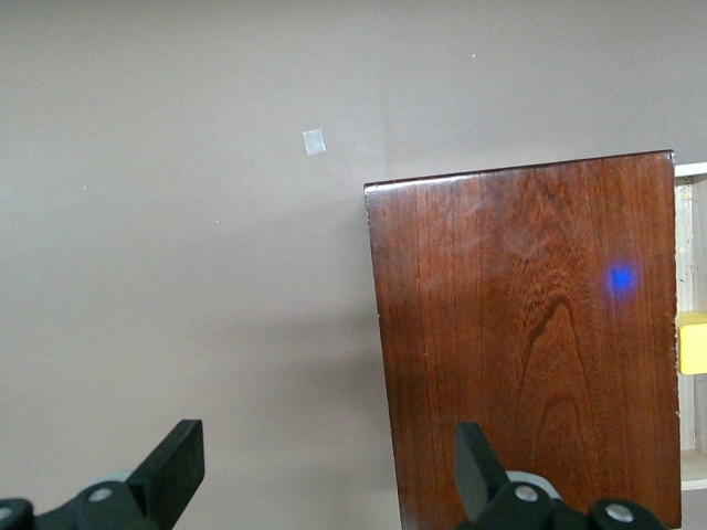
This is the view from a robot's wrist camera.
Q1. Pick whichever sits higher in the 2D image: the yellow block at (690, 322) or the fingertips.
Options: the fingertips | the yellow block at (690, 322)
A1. the yellow block at (690, 322)

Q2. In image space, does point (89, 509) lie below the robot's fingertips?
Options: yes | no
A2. yes

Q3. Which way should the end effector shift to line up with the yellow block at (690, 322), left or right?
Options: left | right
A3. right

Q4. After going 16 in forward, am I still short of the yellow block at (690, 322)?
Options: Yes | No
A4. No

